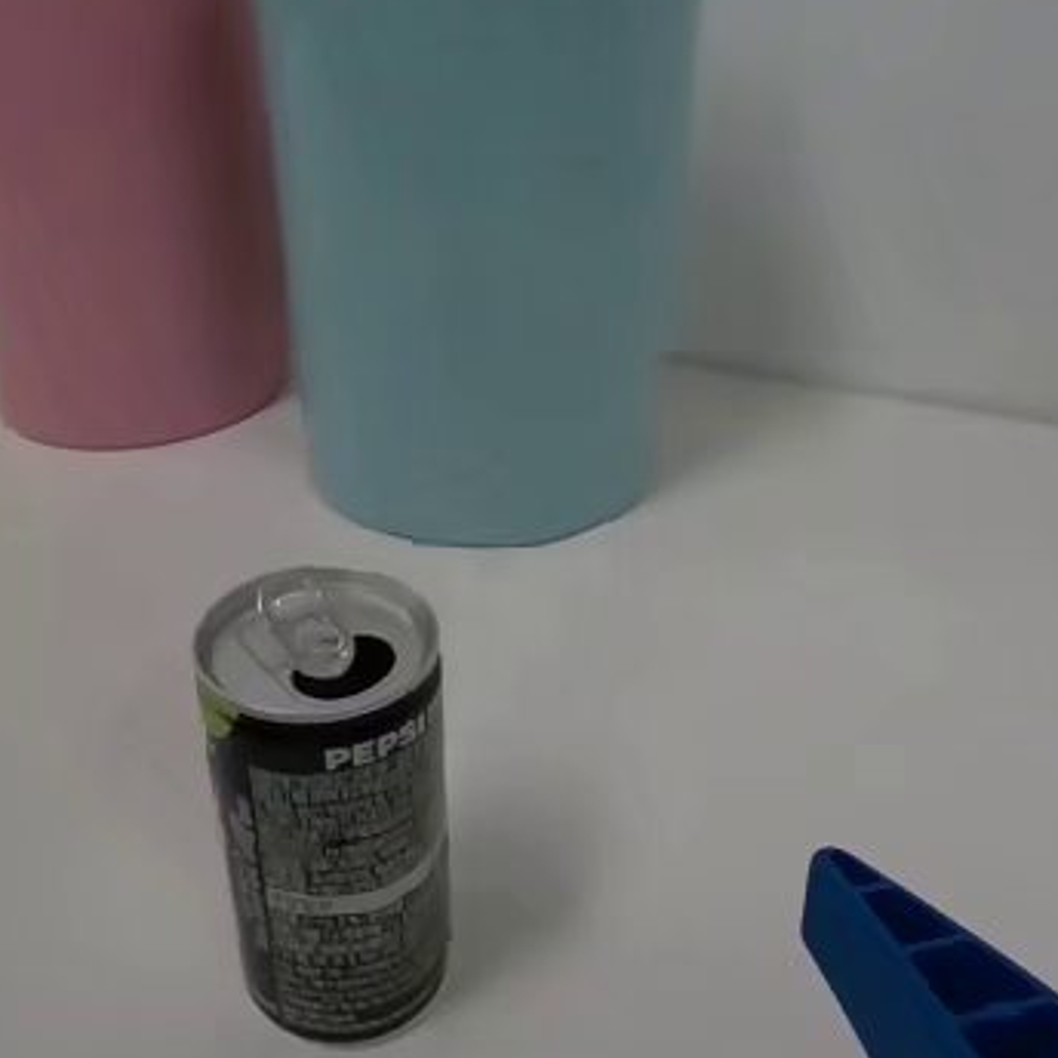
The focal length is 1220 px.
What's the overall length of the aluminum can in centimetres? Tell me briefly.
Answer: Along its longest axis, the aluminum can measures 11.3 cm.
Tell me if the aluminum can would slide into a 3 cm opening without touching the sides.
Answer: no
